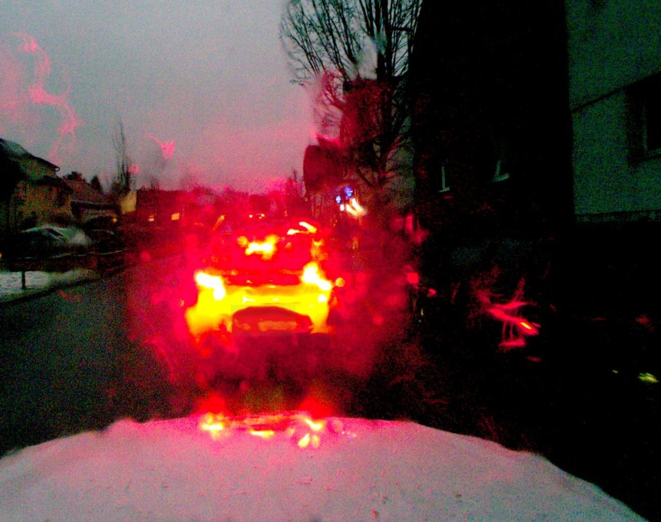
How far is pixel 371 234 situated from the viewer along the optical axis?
28944 mm

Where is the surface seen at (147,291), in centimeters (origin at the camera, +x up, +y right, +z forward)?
(-75, -456, 1184)

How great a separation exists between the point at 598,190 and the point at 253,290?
6688 mm

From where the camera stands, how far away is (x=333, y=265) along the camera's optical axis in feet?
59.1

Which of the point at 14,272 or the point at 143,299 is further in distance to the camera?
the point at 14,272

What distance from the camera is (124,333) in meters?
7.07

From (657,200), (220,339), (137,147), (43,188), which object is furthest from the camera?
(43,188)

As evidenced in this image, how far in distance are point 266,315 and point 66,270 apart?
43.9 ft

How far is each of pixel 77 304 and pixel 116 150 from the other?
15.6 metres

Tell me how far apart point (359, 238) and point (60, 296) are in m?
17.9

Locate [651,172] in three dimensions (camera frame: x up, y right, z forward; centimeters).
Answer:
(133, 461, 816)

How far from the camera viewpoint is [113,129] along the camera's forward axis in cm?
2298

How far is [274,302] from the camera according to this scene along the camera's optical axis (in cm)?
604

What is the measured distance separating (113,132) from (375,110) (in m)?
18.0

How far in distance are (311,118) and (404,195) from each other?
48.3ft

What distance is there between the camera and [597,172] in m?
9.43

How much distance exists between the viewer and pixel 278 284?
6.05 m

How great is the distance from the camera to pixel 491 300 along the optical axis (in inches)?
170

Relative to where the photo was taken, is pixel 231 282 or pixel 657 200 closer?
pixel 231 282

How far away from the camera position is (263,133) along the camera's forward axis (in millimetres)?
5878

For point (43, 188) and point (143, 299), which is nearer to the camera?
point (143, 299)

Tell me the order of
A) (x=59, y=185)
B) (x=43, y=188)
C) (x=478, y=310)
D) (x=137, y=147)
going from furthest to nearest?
(x=59, y=185)
(x=43, y=188)
(x=137, y=147)
(x=478, y=310)

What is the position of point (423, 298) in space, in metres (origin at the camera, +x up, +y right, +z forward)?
(-0.41, 1.00, 6.00)
